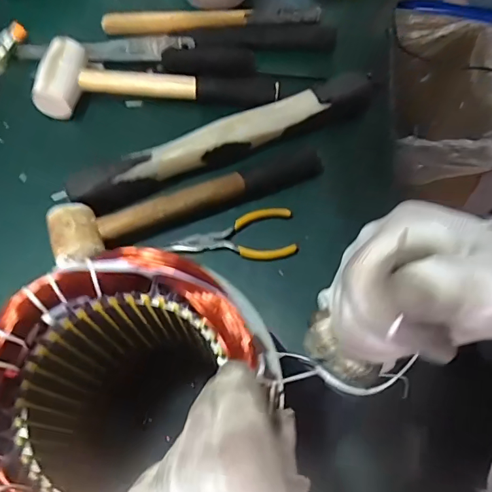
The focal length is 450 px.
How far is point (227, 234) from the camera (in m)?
0.412
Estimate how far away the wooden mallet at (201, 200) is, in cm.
42.1
